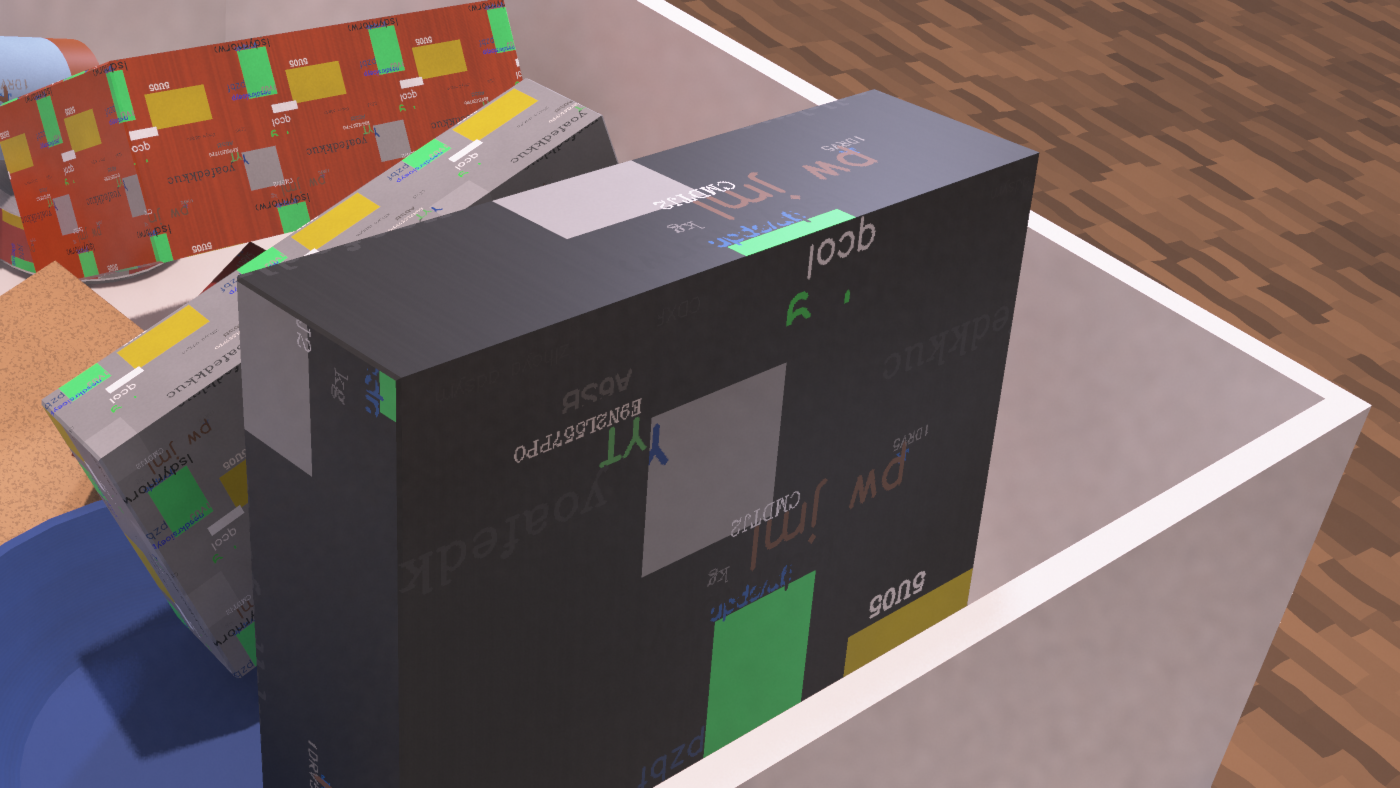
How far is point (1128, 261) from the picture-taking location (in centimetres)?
250.5

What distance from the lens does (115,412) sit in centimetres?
49.5

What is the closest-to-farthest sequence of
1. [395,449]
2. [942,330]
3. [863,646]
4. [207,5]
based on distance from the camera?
1. [395,449]
2. [942,330]
3. [863,646]
4. [207,5]

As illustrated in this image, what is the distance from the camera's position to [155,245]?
2.096 ft

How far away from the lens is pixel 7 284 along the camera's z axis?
809mm

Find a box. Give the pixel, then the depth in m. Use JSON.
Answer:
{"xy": [625, 451], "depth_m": 0.443}

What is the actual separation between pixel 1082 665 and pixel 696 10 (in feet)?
8.333

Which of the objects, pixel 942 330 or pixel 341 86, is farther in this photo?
pixel 341 86

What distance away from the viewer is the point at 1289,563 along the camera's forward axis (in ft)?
1.939

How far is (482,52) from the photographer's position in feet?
2.396

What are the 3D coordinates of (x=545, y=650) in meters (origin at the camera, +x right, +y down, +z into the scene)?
(-0.036, 0.059, 0.451)

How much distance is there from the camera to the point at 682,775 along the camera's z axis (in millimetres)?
402

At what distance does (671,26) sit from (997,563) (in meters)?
0.230

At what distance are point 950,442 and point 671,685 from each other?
0.362ft

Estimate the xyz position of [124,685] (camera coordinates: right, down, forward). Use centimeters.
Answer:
(-16.3, 8.3, 55.3)

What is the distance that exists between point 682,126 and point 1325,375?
177.9cm

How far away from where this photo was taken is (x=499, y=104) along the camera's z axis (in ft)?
1.832

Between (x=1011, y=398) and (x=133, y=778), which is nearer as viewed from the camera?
(x=133, y=778)
